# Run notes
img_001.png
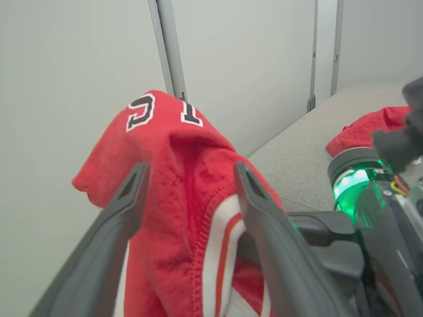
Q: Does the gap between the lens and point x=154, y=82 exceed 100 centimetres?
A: No
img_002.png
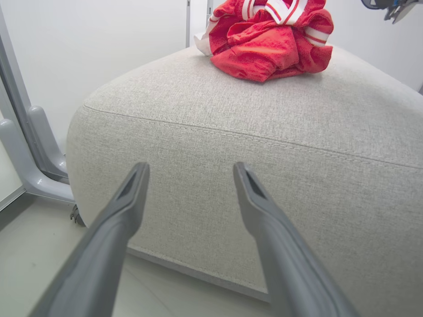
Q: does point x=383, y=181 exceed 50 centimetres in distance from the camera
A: No
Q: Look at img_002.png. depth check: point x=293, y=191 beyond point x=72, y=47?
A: No
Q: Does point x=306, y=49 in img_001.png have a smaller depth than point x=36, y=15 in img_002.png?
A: No
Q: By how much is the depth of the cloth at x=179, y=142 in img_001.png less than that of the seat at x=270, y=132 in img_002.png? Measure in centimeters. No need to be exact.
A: 11 centimetres
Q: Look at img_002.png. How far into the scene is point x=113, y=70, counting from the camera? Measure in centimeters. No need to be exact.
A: 73 centimetres
